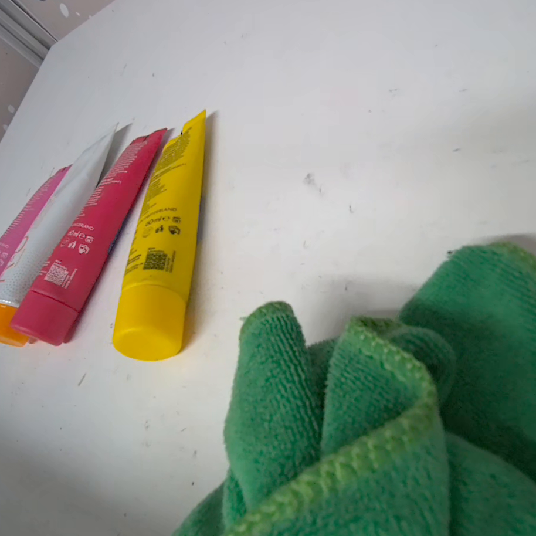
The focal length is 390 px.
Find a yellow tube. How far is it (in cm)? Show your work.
Position in the image: (162, 255)
Opposite edges: (136, 230), (195, 238)
Apparent size = √((195 − 136)² + (238 − 230)²) = 60 px
Physical size ≈ 2.6 cm
Distance = focal length × physical size ÷ apparent size = 390 × 2.6 ÷ 60 = 16.9 cm
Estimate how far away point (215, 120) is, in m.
0.201
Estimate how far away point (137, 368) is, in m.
0.169
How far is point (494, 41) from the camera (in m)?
0.125
